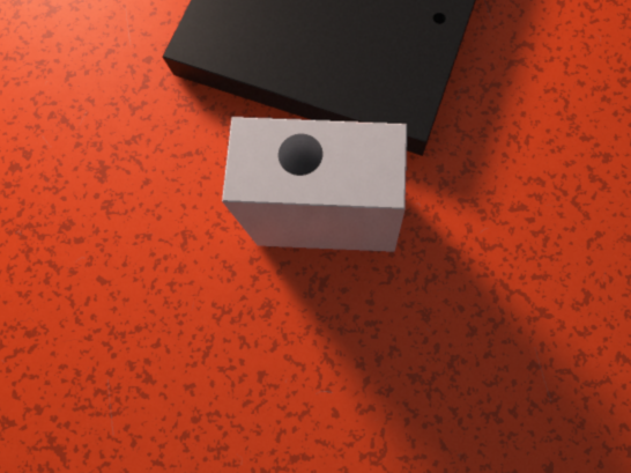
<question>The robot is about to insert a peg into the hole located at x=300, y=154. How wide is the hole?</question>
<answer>roughly 0.017 meters</answer>
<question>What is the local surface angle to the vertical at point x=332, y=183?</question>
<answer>roughly 90°</answer>
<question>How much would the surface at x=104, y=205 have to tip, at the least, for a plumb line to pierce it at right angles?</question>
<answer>roughly 0°</answer>
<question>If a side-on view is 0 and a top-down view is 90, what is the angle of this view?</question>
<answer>roughly 76°</answer>
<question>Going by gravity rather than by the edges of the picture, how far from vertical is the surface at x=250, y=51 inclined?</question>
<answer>roughly 90°</answer>
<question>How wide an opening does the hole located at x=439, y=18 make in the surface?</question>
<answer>roughly 0.007 meters</answer>
